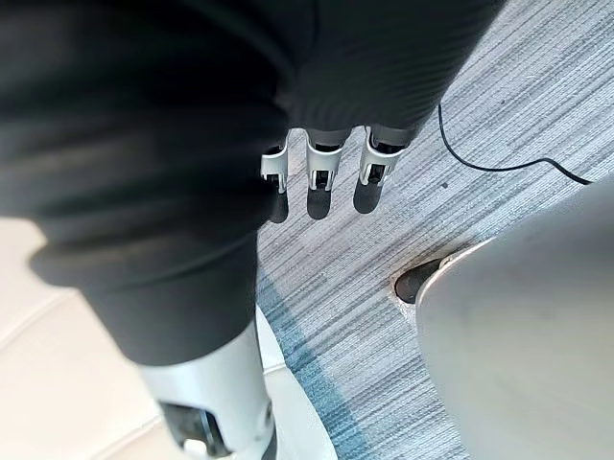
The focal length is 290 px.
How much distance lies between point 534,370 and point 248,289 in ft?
0.462

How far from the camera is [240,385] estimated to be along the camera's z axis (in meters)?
0.076

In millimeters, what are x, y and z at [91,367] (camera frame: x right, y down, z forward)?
(-233, 140, 324)

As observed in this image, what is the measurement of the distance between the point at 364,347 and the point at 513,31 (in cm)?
69.2

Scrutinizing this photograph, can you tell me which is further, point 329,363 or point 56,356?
point 329,363

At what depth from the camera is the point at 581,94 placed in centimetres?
51.5

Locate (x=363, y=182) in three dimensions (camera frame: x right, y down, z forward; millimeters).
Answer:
(35, -33, 161)

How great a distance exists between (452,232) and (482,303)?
43.8 cm

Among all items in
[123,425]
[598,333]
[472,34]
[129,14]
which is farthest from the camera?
[123,425]

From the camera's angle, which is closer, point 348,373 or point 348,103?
point 348,103

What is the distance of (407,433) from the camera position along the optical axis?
544mm

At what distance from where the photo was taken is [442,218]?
56.3 centimetres

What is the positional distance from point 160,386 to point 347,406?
60.2 centimetres

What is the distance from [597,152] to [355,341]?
0.548 m

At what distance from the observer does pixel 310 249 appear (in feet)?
2.111

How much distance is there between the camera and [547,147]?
1.720 ft

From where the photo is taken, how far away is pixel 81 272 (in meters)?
0.053

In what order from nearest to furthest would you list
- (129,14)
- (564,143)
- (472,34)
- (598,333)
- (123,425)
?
(129,14)
(472,34)
(598,333)
(123,425)
(564,143)

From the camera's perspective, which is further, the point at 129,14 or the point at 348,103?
the point at 348,103

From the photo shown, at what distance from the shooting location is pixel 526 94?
1.784 feet

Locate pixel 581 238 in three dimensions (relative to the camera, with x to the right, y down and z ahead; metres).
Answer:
(0.122, -0.002, 0.125)

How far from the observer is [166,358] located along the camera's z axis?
0.065 metres

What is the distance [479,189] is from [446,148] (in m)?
0.103
